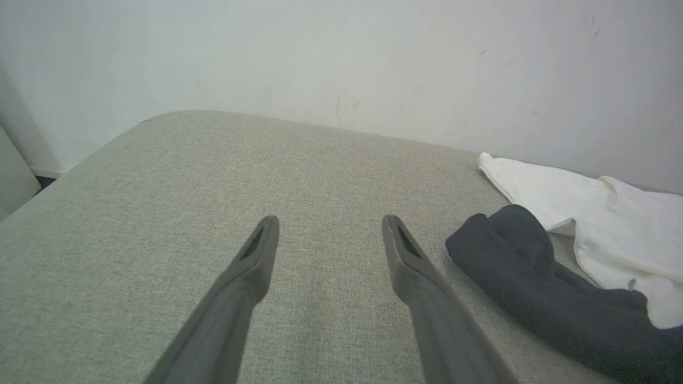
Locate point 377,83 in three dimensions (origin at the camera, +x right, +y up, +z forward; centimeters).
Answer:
(7.2, 19.6, 49.5)

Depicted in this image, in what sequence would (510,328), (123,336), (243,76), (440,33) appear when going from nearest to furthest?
1. (123,336)
2. (510,328)
3. (440,33)
4. (243,76)

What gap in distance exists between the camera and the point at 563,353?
0.156 m

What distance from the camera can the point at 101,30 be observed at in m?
0.453

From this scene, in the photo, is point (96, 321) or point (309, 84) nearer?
point (96, 321)

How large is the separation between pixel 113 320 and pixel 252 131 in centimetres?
25.5

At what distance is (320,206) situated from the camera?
234 mm

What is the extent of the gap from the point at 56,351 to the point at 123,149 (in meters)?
0.231

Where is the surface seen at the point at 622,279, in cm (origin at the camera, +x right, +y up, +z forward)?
(23.7, -7.8, 20.6)

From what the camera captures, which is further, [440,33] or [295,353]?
[440,33]

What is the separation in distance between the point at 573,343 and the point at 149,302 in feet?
0.837

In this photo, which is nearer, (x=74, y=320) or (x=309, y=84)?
(x=74, y=320)

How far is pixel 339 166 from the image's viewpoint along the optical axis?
11.48 inches

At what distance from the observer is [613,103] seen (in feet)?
1.592

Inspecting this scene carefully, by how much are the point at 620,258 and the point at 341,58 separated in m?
0.457

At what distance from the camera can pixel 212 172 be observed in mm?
260

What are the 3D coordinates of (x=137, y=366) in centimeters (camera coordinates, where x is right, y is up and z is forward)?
(-10.5, -9.3, 13.1)

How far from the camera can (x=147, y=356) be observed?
13.4cm

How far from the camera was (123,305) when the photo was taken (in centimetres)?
15.2

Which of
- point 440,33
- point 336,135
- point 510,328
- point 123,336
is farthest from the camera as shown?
point 440,33

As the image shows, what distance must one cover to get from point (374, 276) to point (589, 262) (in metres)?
0.193

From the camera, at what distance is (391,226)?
9.5 cm

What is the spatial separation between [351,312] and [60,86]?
0.759 meters
